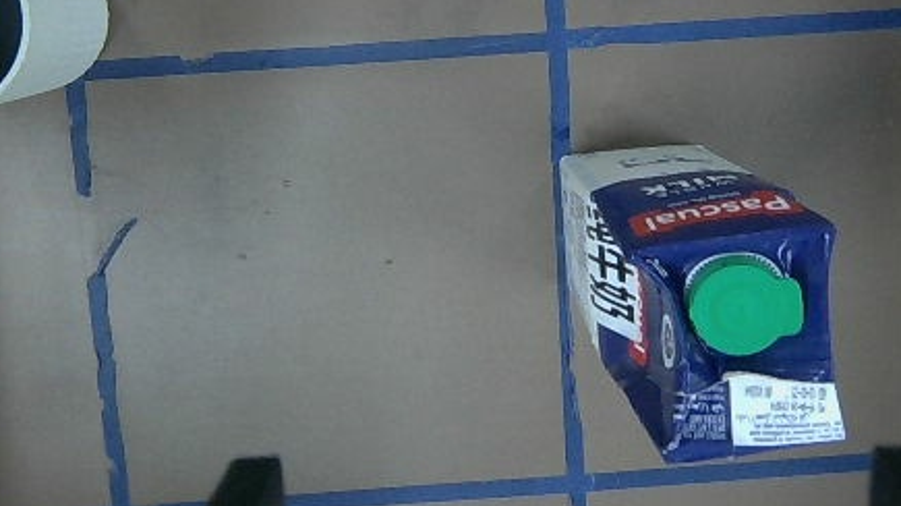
How close are the fingertips to the round green cap, distance-wise? I need it in mm.
Answer: 164
